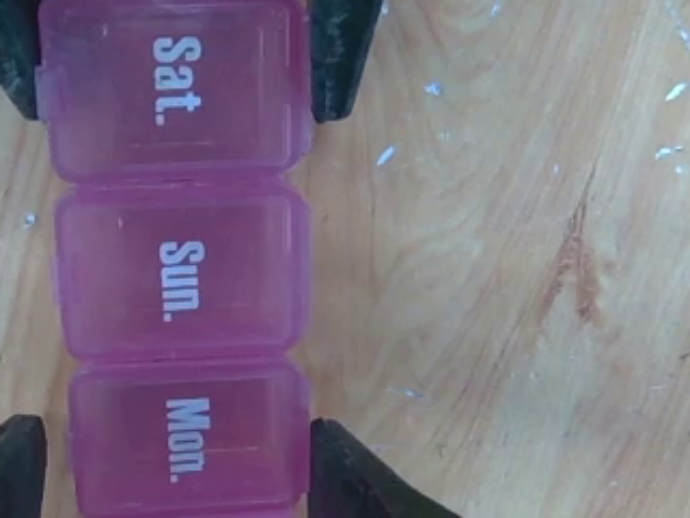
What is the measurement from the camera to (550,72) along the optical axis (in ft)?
0.526

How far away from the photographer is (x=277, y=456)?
13.8 cm

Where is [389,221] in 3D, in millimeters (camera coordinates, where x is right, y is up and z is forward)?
(8, 7, 159)

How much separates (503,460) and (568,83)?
0.241 ft

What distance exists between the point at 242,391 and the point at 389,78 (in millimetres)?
61

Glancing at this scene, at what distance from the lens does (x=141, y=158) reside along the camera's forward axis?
123mm

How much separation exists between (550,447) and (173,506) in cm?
8.0

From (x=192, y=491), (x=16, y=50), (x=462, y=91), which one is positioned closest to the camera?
(x=16, y=50)

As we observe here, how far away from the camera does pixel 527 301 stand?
0.168 meters

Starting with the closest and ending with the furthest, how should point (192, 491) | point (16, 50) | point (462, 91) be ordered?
point (16, 50) < point (192, 491) < point (462, 91)

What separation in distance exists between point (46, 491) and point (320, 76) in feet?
0.308

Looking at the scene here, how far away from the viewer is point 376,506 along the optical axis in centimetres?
10.1

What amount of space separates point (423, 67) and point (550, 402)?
0.230 ft

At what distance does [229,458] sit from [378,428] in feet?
0.129

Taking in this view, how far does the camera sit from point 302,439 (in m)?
0.141

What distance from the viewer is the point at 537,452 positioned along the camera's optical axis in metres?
0.175

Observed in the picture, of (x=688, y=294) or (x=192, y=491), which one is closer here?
(x=192, y=491)

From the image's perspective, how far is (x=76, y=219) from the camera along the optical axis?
0.124m

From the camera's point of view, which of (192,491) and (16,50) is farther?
(192,491)

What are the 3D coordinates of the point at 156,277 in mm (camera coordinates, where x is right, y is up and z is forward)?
(-29, -3, 128)

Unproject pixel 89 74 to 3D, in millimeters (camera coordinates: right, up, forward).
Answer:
(-37, 26, 119)

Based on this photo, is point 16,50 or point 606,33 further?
point 606,33

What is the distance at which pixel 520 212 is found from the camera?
16.4cm
